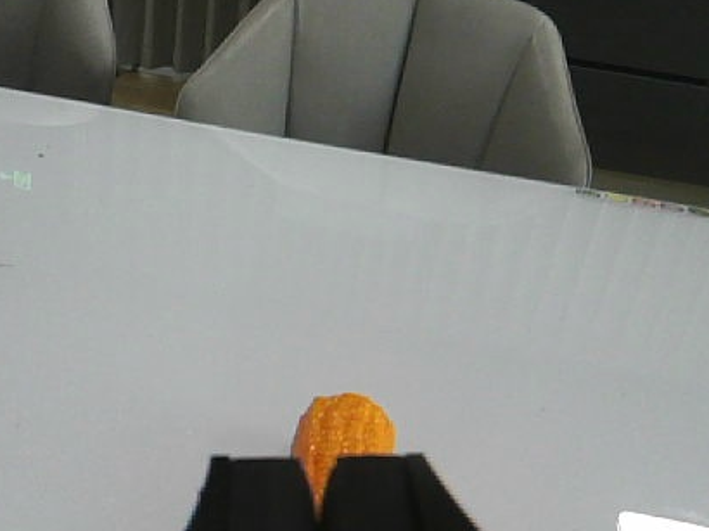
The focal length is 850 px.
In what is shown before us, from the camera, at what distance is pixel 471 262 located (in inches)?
26.68

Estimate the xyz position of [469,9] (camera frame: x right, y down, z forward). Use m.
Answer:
(0.136, -0.304, 1.037)

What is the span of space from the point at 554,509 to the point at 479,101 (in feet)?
2.27

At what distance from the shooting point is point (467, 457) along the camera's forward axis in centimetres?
44.1

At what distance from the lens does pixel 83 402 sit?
426mm

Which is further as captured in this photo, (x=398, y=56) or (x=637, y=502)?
(x=398, y=56)

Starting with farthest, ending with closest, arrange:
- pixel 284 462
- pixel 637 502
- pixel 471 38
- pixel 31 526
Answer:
pixel 471 38 > pixel 637 502 > pixel 31 526 > pixel 284 462

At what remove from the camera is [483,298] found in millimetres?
620

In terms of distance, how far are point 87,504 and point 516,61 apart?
803mm

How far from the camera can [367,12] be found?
1.05 meters

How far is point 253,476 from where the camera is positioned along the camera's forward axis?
0.11 metres

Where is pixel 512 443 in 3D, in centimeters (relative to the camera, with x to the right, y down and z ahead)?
(8.4, 9.5, 46.0)

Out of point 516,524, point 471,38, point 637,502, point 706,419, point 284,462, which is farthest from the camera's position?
point 471,38

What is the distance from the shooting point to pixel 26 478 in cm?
36.9

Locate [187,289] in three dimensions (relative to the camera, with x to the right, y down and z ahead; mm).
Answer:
(-110, 16, 555)

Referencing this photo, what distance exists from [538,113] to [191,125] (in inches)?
15.37

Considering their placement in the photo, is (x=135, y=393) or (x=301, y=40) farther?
(x=301, y=40)

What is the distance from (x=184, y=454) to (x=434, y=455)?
0.420 ft

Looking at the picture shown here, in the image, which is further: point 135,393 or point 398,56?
point 398,56

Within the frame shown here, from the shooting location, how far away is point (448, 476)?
423 millimetres

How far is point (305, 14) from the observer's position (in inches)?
40.86

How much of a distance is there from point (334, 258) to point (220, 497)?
0.54 m

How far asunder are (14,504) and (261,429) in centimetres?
12.5
